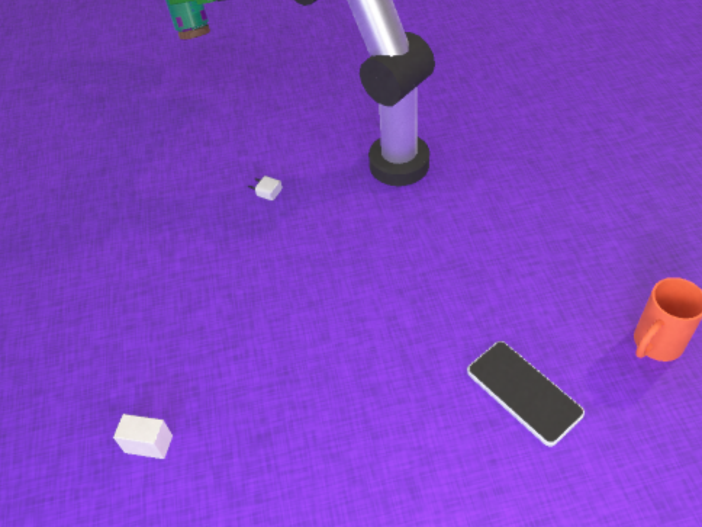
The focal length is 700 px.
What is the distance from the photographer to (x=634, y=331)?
95.8 cm

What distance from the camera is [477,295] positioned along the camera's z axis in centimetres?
101.4

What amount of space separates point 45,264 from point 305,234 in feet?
1.34

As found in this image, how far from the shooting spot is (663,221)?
3.531 ft

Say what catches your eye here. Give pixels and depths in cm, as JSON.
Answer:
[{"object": "phone", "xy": [525, 392], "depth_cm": 90.5}, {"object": "block", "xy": [142, 436], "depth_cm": 86.2}, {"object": "mug", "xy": [665, 325], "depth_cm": 87.5}]

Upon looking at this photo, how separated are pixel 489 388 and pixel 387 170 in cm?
40.2

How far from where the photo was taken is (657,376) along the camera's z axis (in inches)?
36.03

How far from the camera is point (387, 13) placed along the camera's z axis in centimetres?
96.8

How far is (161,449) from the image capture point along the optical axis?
0.88 meters

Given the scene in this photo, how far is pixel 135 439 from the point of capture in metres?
0.86

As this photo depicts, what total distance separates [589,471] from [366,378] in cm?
29.7

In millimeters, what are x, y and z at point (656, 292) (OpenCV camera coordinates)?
(394, 37, 905)

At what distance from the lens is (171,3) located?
126.9cm

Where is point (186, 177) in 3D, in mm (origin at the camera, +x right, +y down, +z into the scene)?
(-283, -147, 1208)
